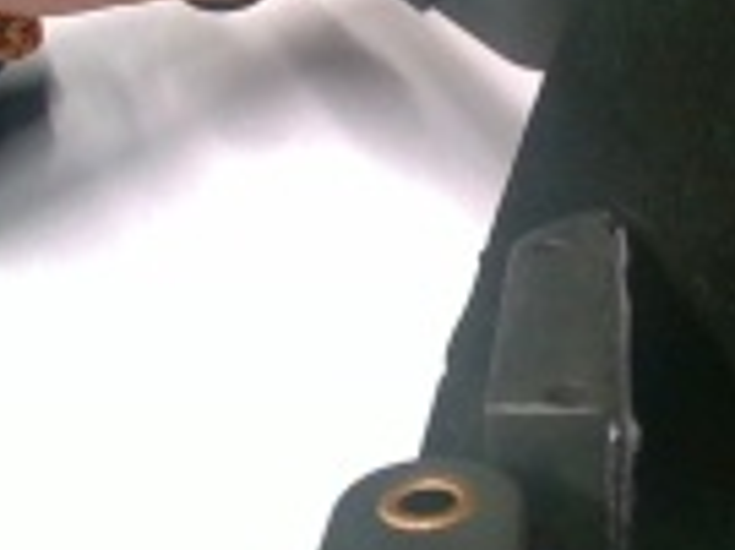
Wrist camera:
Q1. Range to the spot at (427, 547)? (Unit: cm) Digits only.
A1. 6.7

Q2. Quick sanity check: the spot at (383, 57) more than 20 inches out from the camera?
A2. no

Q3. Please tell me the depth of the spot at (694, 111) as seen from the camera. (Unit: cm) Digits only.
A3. 8.8

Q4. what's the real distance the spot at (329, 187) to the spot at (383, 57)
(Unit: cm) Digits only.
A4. 3.7

